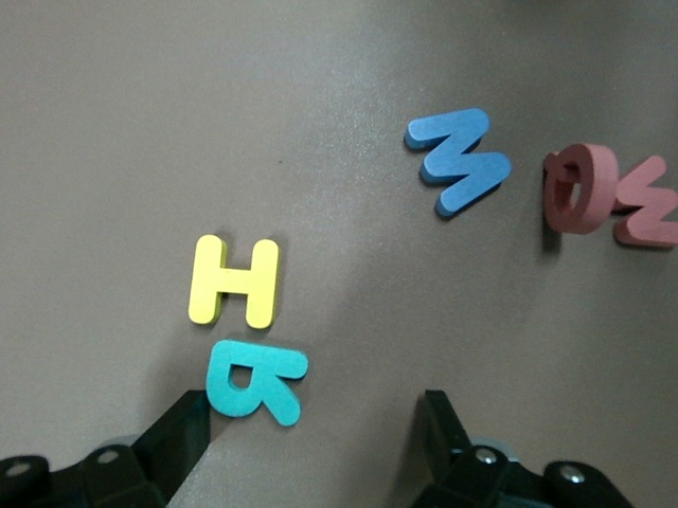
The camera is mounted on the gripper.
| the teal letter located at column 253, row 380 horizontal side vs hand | left |
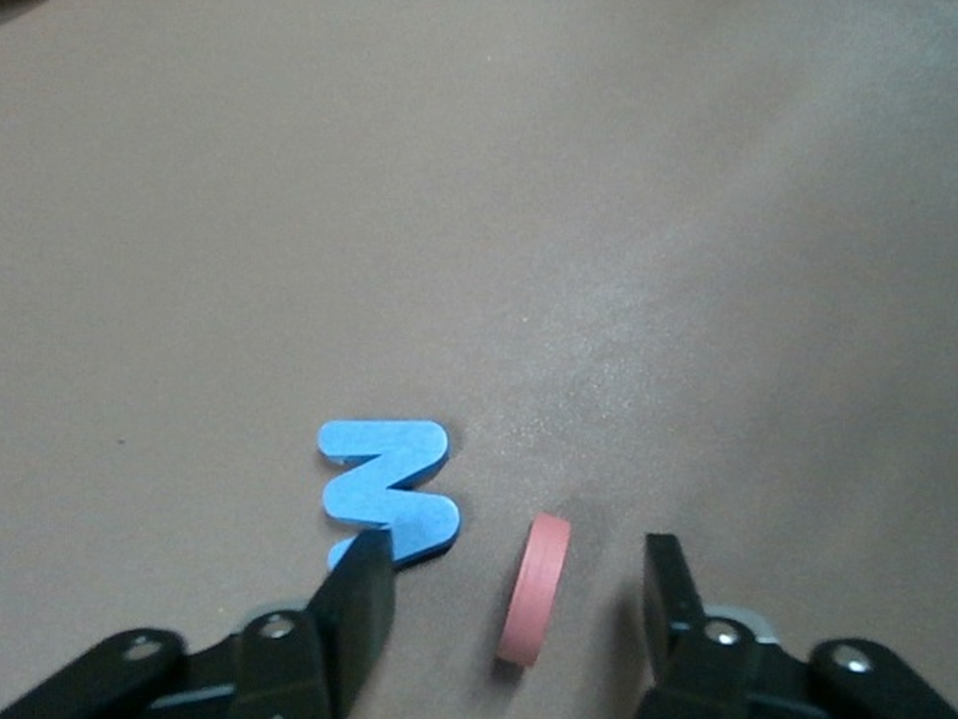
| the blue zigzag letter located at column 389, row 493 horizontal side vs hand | left |
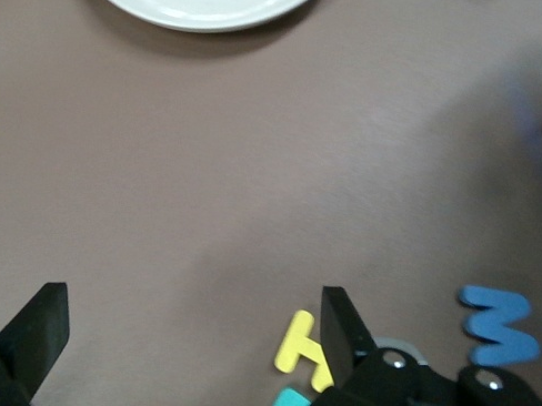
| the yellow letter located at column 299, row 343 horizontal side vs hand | right |
